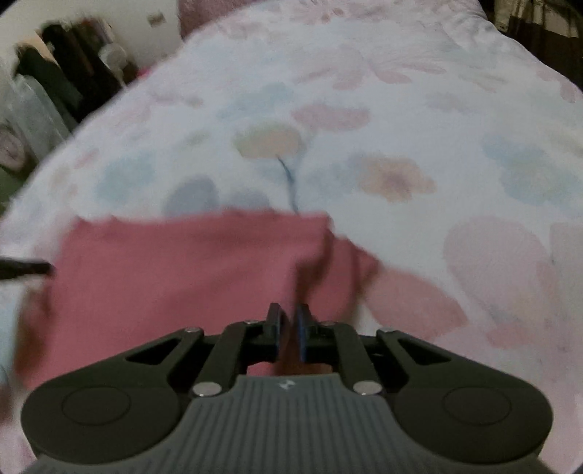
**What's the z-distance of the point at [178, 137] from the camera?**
Approx. 43.4 centimeters

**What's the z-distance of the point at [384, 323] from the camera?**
Approx. 17.5 centimeters

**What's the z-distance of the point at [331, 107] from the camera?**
Approx. 36.2 centimeters

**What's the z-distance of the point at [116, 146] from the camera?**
Approx. 52.1 centimeters

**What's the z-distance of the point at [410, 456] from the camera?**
Approx. 3.4 centimeters

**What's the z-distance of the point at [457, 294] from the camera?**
Approx. 16.9 centimeters

